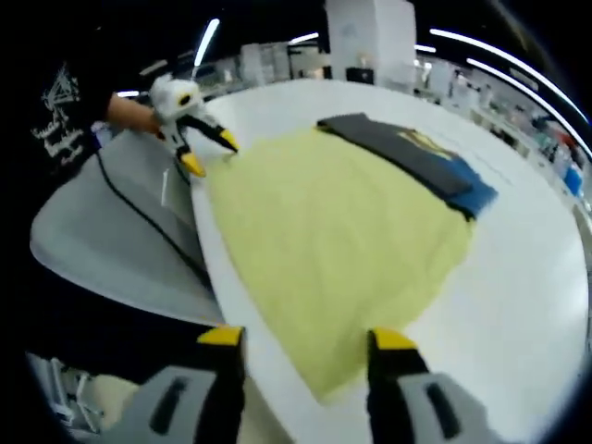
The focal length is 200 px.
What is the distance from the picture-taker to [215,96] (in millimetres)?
3847

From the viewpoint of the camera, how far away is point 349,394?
0.096m

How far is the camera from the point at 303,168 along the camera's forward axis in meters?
0.254

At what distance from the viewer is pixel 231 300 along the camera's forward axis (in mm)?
147

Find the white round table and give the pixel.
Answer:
(527,277)

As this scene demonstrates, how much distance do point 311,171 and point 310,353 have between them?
21.5 cm

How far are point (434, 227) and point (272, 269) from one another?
0.169m

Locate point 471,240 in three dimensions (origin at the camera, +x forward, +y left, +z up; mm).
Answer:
(159, -188, 2)

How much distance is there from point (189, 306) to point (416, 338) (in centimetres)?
18.3

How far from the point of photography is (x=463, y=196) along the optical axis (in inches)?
7.48

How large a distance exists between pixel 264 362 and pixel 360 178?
22.2 centimetres

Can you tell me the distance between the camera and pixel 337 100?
0.577m

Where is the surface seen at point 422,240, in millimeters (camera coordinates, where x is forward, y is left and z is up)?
(163, -114, 1)

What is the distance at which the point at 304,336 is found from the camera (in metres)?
0.125

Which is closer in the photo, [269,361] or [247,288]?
[269,361]

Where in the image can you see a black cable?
(160, 231)

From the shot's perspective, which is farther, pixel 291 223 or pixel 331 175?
pixel 331 175

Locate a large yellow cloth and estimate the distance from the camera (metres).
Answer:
(332, 240), 0.173 metres

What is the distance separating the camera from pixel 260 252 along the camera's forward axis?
0.173m

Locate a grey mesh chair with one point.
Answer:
(102, 240)
